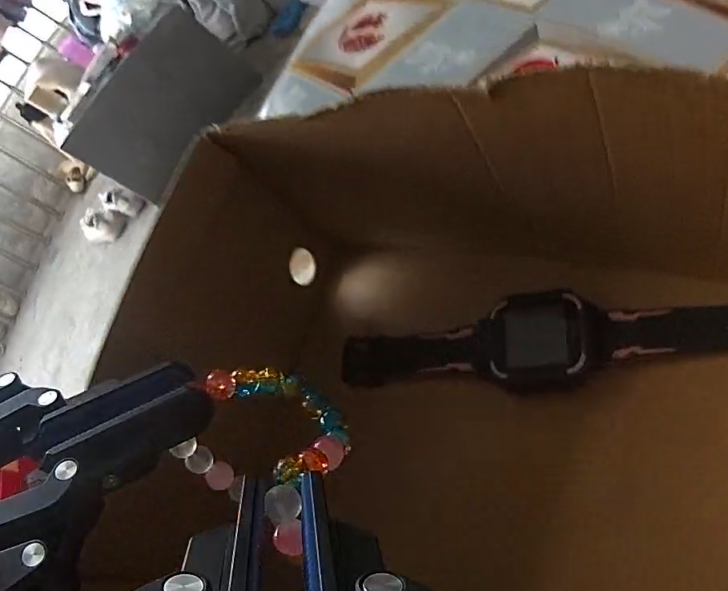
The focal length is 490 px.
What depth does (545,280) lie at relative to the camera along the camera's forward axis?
203 millimetres

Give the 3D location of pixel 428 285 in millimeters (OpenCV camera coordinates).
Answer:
(31, -5, 237)

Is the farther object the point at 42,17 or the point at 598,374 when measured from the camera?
the point at 42,17

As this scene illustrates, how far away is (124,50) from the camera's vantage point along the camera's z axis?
117.0cm

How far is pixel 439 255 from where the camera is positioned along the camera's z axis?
0.223 m

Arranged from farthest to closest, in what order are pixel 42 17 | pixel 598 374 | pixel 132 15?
pixel 42 17 → pixel 132 15 → pixel 598 374

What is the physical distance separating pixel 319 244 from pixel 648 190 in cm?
15.5

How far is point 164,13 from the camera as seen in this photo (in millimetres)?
1158

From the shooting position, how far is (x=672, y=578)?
13.0 cm

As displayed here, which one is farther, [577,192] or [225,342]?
[225,342]

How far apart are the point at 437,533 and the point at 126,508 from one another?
126 millimetres

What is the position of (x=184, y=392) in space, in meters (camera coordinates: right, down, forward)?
(-0.046, 0.025, 0.119)

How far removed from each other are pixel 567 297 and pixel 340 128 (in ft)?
0.349

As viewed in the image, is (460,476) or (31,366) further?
(31,366)

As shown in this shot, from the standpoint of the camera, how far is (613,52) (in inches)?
9.68

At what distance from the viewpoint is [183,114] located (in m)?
1.358

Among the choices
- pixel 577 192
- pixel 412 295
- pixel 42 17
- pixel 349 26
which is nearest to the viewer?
pixel 577 192

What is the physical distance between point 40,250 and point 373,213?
8.149ft

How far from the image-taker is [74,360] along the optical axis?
56.27 inches

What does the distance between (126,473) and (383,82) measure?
31.6 cm

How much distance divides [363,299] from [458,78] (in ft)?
0.552

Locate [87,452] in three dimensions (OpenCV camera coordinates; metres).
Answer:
(-0.065, 0.036, 0.099)

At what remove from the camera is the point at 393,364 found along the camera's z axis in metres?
0.226
